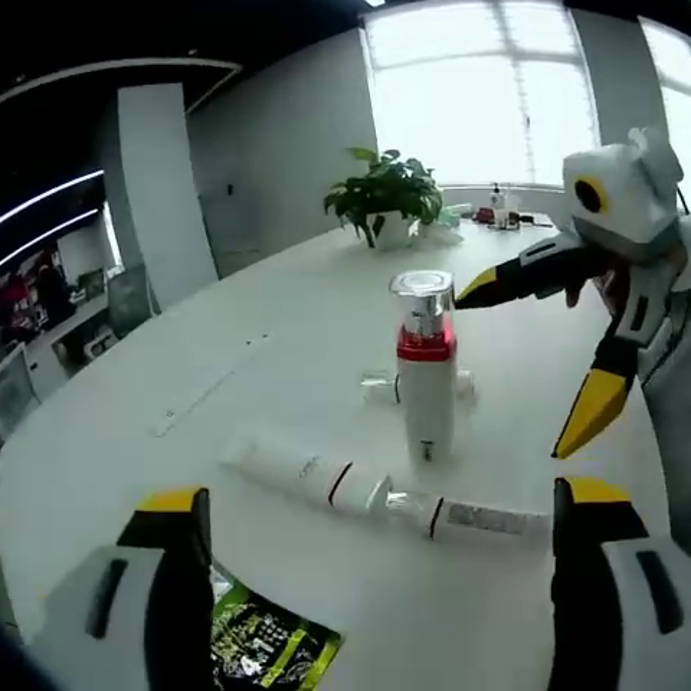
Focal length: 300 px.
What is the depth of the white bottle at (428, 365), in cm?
19.1
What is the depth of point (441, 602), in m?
0.145
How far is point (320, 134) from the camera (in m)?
2.181
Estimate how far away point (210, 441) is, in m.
0.305
